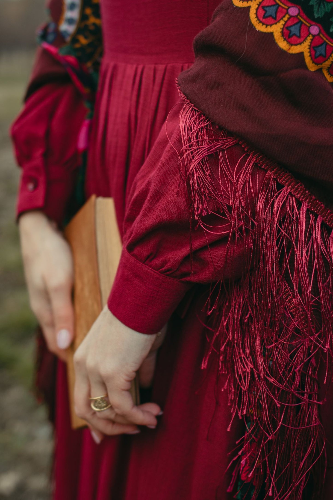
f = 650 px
> Given the wooden book at (x=93, y=275) and the shirt cuff at (x=144, y=295), return the one closer to the camera.
The shirt cuff.
> What is the depth value of point (x=60, y=203)? Answer in metres.
0.719 m.
> From where this photo was taken, how far away is point (x=104, y=191)? Answer in metres.
0.658 m.
> Would you say point (x=279, y=121) sits under 0.8 m away from the camera?
Yep.
